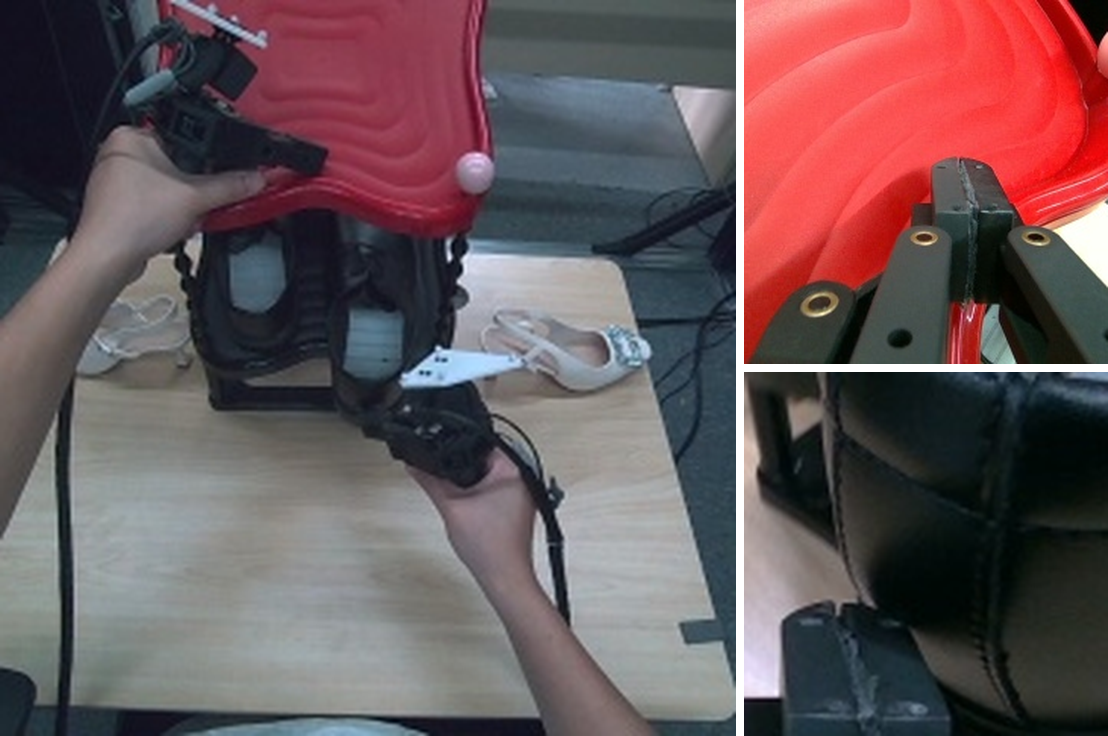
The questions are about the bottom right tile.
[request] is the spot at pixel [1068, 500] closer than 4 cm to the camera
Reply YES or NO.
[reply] NO
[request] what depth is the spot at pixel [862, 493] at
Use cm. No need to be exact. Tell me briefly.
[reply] Along the camera's viewing axis, the spot at pixel [862, 493] is 10 cm out.
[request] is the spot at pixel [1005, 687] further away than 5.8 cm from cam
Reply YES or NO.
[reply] YES
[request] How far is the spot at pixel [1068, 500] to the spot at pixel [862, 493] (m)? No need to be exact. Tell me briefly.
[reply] The spot at pixel [1068, 500] and the spot at pixel [862, 493] are 0.03 m apart.
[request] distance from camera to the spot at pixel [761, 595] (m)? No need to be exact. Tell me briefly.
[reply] Seen from the camera, the spot at pixel [761, 595] lies at a depth of 0.29 m.
